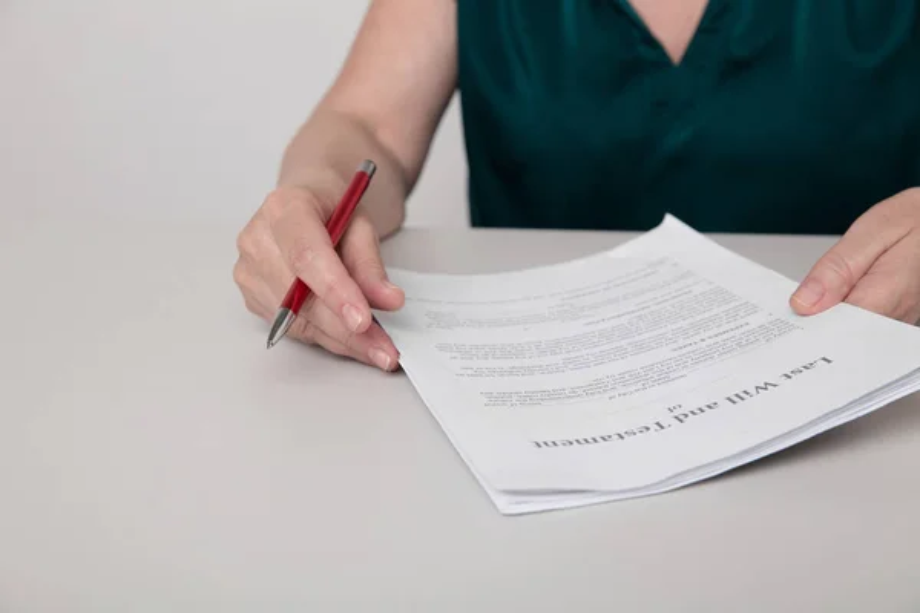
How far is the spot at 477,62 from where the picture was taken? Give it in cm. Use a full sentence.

Along the camera's viewing axis, the spot at 477,62 is 123.2 cm out.

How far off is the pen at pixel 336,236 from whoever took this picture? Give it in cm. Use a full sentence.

Along the camera's viewing axis, the pen at pixel 336,236 is 91.3 cm out.

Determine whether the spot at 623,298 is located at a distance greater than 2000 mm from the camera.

No.

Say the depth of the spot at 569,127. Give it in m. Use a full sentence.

From the viewpoint of this photo, the spot at 569,127 is 1.228 m away.

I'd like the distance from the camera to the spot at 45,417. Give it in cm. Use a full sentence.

The spot at 45,417 sits 82.8 cm from the camera.

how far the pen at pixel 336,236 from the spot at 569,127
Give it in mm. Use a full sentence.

In the real scene, the pen at pixel 336,236 and the spot at 569,127 are separated by 372 mm, point to point.

